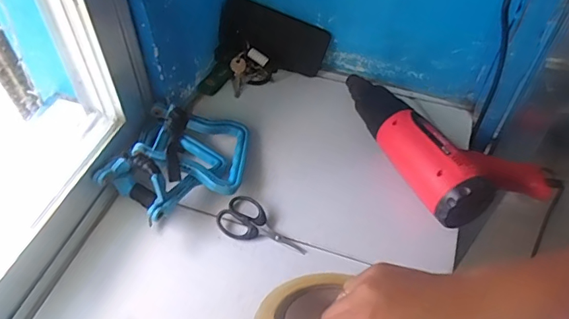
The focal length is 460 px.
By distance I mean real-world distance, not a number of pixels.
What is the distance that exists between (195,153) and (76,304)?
0.231 meters

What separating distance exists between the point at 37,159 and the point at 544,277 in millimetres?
799

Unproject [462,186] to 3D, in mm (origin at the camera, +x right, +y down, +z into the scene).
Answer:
(196, 30, 511)

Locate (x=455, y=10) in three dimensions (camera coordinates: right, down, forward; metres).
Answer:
(0.226, -0.197, 0.612)

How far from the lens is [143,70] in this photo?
1.871 feet

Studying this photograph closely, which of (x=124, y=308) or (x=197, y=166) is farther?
(x=197, y=166)

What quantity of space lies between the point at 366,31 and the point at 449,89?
6.08 inches

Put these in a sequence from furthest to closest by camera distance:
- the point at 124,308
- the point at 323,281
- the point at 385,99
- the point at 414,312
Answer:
the point at 385,99
the point at 124,308
the point at 323,281
the point at 414,312

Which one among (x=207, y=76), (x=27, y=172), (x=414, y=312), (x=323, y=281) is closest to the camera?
(x=414, y=312)

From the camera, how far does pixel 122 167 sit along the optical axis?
56.9 cm

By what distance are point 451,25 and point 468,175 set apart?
230 millimetres

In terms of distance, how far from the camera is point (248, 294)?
51.2cm

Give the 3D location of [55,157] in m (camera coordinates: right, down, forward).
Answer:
(-0.408, -0.004, 0.824)

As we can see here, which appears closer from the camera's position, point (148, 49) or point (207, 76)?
point (148, 49)

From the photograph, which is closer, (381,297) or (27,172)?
(381,297)

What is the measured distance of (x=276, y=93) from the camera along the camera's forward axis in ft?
2.389

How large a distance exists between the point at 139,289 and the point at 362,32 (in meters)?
0.459

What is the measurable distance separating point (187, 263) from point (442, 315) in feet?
1.045

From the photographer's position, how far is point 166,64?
60.2 cm

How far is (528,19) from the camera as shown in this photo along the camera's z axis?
1.813ft

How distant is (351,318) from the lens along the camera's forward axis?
0.318m

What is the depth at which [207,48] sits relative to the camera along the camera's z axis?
0.710 meters

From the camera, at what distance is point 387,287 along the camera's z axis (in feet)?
1.066
